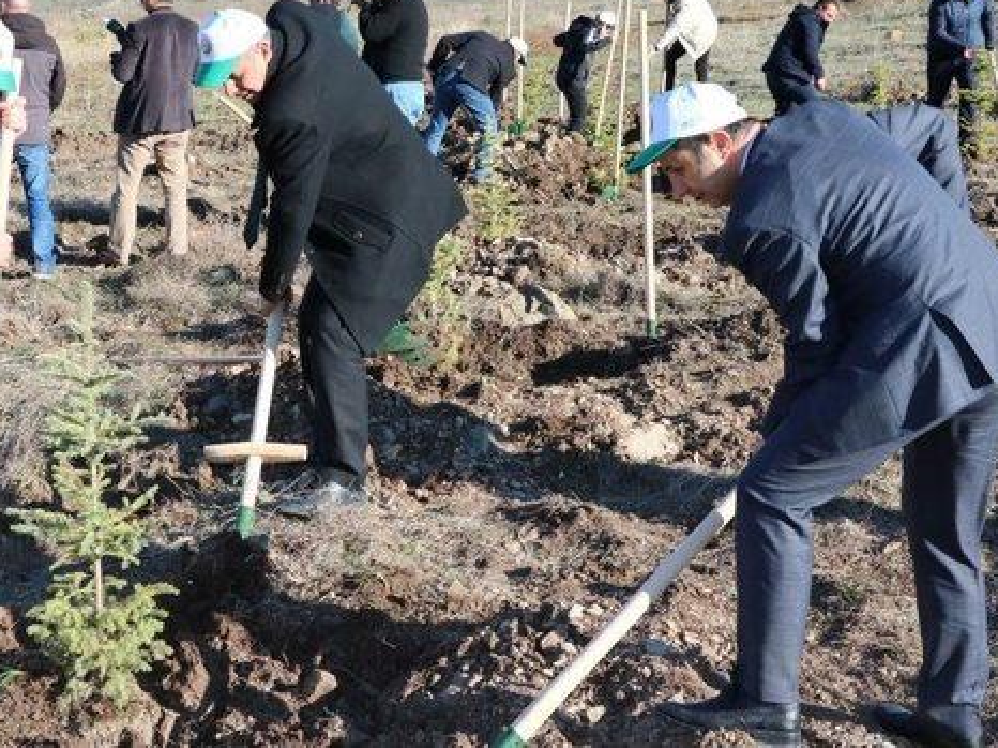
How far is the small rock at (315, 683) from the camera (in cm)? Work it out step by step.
Edges: (297, 685), (337, 685)
Real size ≈ 11.9 cm
Size in pixels = 337 - 297 = 40 px
Focal length ≈ 1520 px
Depth = focal length * real size / size in pixels = 1520 * 11.9 / 40 = 452.2 cm
